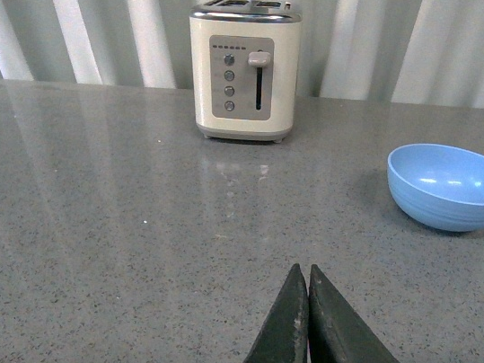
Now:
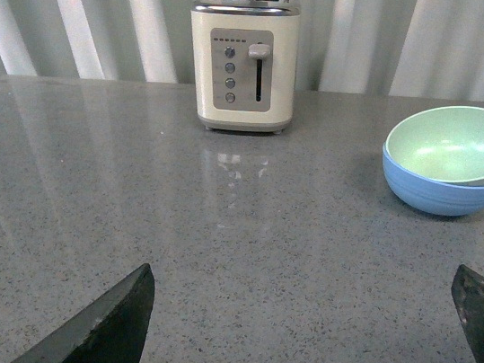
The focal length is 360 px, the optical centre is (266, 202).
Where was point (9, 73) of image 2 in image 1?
[5, 77]
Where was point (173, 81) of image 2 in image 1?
[172, 86]
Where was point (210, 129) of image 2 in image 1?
[209, 138]
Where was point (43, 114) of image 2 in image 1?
[38, 121]
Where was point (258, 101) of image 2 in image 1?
[258, 109]
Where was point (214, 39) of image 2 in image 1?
[213, 46]
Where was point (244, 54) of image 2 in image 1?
[244, 62]
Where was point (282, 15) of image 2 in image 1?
[283, 22]
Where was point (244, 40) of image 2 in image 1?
[244, 48]
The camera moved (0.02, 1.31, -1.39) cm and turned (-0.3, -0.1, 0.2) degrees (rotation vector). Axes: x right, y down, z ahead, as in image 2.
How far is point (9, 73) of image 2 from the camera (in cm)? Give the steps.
Match in image 1: (5, 77)
Lens distortion: small
Without the rotation = (5, 77) rotated by (0.3, 0.1, -0.2) degrees = (5, 76)
Shift in x = 5 − 9 = -4 px, too small to triangulate
Depth by eye ≈ 81.5 cm
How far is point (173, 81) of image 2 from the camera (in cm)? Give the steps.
Match in image 1: (172, 86)
Lens distortion: small
Without the rotation = (172, 86) rotated by (0.3, 0.1, -0.2) degrees = (172, 84)
Shift in y = 84 − 81 = 3 px, too small to triangulate
Depth by eye ≈ 80.7 cm
